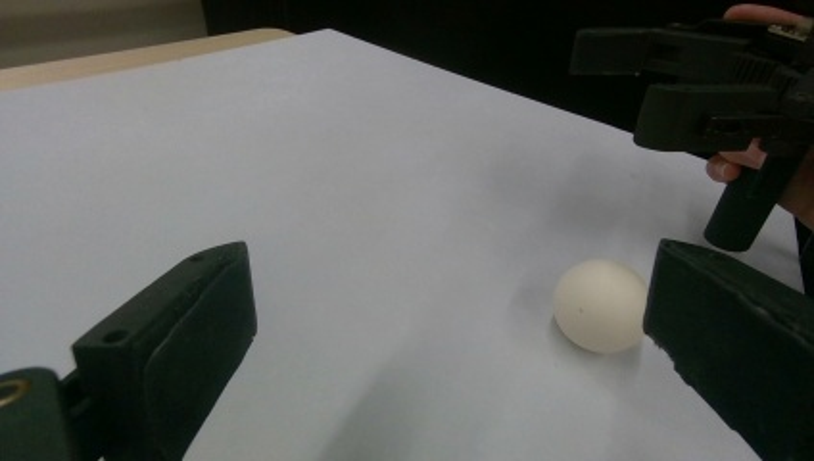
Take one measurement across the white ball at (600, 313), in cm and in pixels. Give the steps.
Actual size ≈ 3.9 cm
Edges: (600, 260), (600, 352)
Size in the image = 352 − 260 = 92 px
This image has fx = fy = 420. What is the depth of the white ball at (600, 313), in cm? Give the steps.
Distance = focal length × actual size / size in the image = 420 × 3.9 / 92 = 17.8 cm
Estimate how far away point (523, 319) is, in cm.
20.1
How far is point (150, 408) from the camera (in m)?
0.056
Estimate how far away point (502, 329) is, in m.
0.194
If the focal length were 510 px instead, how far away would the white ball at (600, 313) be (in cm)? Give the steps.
Distance = focal length × actual size / size in the image = 510 × 3.9 / 92 = 21.6 cm
